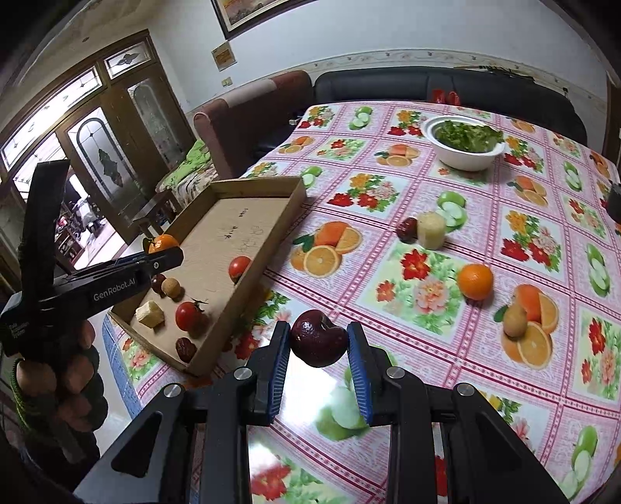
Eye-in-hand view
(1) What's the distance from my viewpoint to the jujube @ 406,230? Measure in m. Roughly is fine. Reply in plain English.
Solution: The jujube @ 406,230 appears at a camera distance of 0.25 m.
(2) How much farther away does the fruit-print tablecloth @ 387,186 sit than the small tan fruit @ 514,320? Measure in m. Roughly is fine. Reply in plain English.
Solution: How much farther the fruit-print tablecloth @ 387,186 is than the small tan fruit @ 514,320 from the camera: 0.18 m.
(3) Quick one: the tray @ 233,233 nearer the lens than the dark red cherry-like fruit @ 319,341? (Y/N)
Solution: N
